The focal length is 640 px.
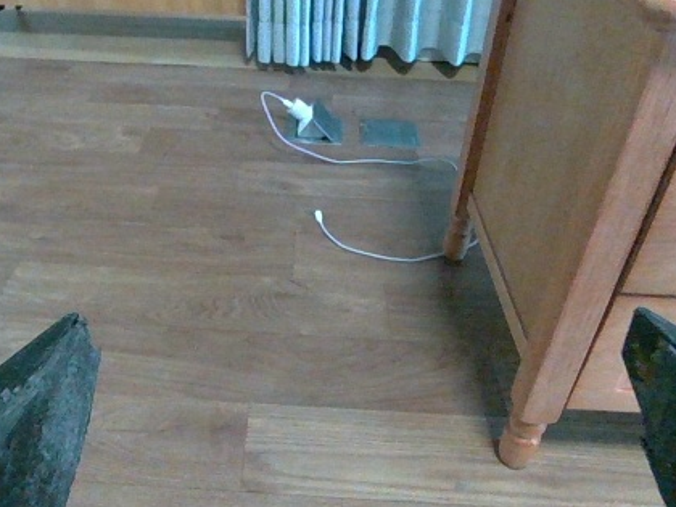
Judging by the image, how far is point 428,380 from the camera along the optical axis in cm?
82.6

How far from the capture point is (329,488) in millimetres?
691

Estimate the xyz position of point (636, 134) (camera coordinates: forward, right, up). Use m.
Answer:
(0.459, 0.208, 0.084)

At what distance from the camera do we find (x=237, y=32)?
1806 mm

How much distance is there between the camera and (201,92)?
57.75 inches

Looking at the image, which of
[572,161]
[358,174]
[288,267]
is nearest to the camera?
[572,161]

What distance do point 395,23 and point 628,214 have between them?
125.0 cm

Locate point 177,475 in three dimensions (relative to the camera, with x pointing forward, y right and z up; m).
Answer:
(0.685, -0.171, -0.235)

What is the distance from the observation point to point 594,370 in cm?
61.8

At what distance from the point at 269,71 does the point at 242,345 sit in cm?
94.6

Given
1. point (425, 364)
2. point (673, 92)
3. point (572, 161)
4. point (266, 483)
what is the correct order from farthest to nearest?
1. point (425, 364)
2. point (266, 483)
3. point (572, 161)
4. point (673, 92)

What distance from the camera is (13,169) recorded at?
1.134m

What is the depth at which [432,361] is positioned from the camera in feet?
2.806

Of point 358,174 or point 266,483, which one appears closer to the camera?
point 266,483

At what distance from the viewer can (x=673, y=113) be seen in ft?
1.474

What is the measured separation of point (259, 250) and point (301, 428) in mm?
345

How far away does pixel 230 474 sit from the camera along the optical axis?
0.694m

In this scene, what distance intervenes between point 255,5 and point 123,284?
87.7 cm

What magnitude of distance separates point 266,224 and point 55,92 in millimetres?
704

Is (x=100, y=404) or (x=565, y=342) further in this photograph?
(x=100, y=404)

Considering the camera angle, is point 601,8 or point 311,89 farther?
point 311,89

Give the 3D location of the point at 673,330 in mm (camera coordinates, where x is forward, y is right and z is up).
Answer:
(97, 48, -11)

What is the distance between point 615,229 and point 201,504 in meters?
0.472
